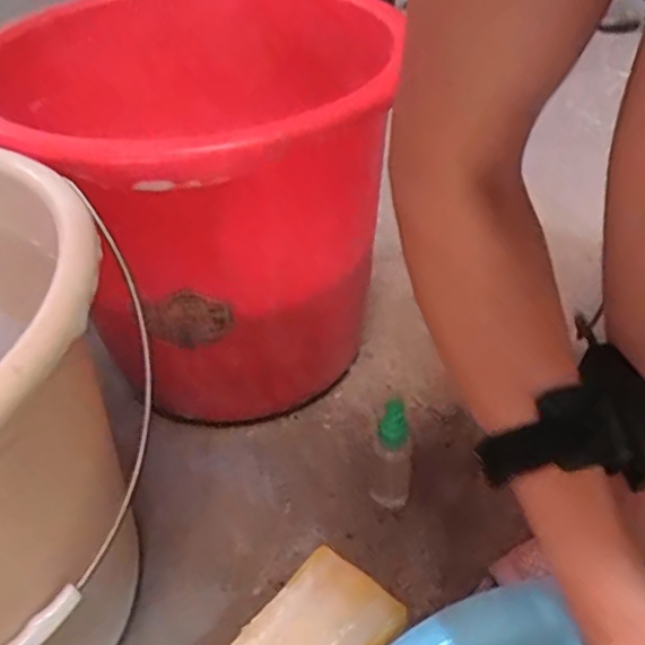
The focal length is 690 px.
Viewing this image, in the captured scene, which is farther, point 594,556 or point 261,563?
point 261,563

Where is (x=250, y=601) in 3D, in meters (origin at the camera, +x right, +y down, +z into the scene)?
(-0.054, 0.208, 0.507)

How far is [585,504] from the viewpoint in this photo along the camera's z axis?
11.22 inches

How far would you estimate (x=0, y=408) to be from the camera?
0.877 ft

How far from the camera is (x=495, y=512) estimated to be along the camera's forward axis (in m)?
0.562

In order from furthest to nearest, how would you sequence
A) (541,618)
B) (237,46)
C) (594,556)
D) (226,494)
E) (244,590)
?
1. (237,46)
2. (226,494)
3. (244,590)
4. (541,618)
5. (594,556)

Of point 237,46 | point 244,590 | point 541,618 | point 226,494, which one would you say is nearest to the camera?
point 541,618

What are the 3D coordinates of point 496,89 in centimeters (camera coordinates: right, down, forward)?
(6.6, -8.8, 26.4)

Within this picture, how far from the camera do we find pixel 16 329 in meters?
0.528

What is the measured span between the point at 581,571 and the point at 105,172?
1.072ft

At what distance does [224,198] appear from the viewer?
43.3 centimetres

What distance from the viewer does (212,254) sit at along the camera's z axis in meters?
0.476

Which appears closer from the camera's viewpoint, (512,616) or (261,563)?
(512,616)

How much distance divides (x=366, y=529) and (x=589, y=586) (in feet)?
0.922

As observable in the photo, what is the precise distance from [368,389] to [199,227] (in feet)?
0.923

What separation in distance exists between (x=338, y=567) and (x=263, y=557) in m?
0.142

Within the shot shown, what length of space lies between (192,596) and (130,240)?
26.4 cm

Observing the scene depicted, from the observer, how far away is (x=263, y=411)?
629mm

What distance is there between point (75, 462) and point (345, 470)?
282 millimetres

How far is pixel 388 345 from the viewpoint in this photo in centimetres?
72.1

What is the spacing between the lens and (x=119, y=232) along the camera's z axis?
43.8 centimetres

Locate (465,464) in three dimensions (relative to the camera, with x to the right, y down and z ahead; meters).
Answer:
(0.126, 0.126, 0.601)

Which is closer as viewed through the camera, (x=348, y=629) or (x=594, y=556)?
(x=594, y=556)
